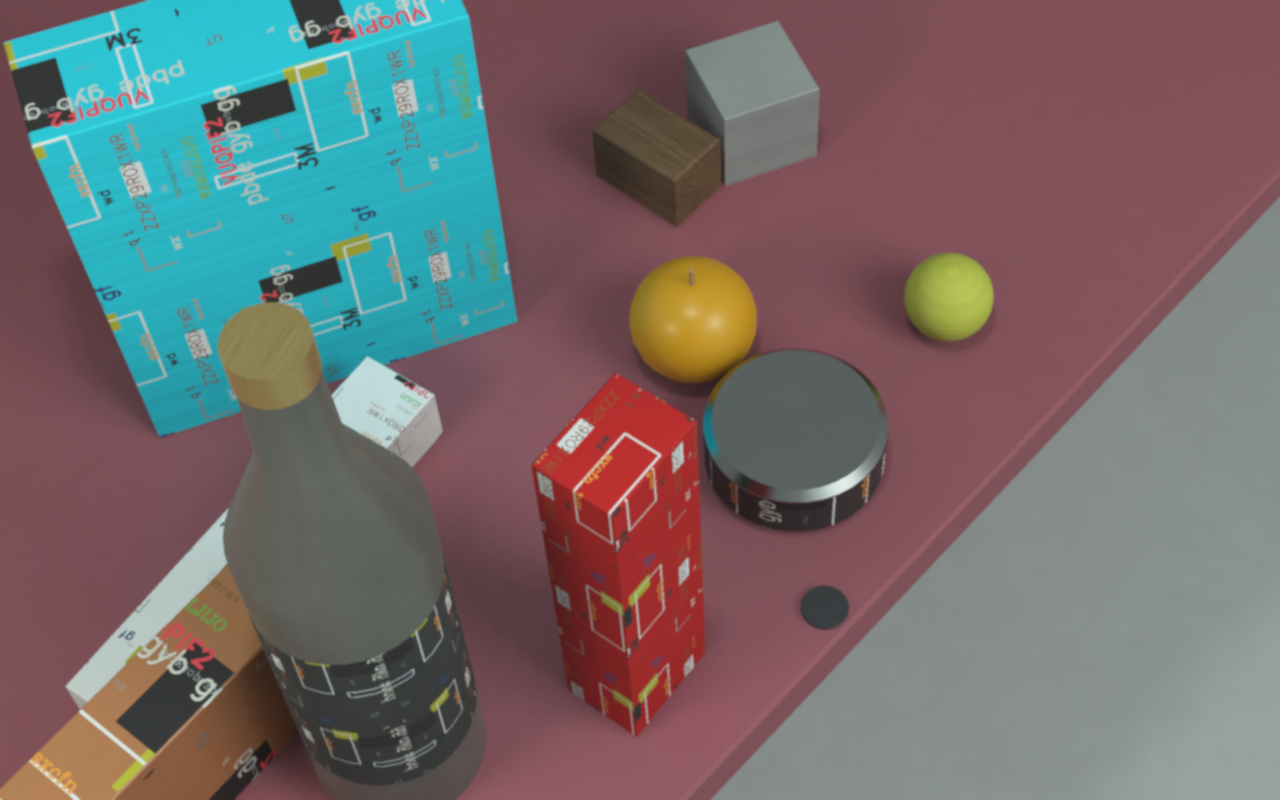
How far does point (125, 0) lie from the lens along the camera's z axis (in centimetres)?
115.4

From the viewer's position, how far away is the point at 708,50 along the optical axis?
1.04 metres

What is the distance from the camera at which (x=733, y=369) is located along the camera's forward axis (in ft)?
3.13

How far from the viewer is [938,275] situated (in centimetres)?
96.8

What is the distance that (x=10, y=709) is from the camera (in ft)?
2.98

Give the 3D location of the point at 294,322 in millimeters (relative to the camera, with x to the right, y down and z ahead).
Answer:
(-109, -25, 645)

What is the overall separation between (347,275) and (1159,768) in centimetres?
105.4

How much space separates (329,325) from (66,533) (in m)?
0.16

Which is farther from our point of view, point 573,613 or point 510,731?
point 510,731

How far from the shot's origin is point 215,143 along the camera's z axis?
2.765 ft

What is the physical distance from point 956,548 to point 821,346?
0.91 m

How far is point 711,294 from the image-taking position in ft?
3.12

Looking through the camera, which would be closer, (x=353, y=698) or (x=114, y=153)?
(x=353, y=698)

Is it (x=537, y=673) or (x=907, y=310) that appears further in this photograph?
(x=907, y=310)

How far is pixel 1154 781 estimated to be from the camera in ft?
5.68

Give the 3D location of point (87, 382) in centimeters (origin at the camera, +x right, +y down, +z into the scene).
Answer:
(-27.3, -0.9, 100.6)

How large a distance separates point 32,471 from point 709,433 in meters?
0.33
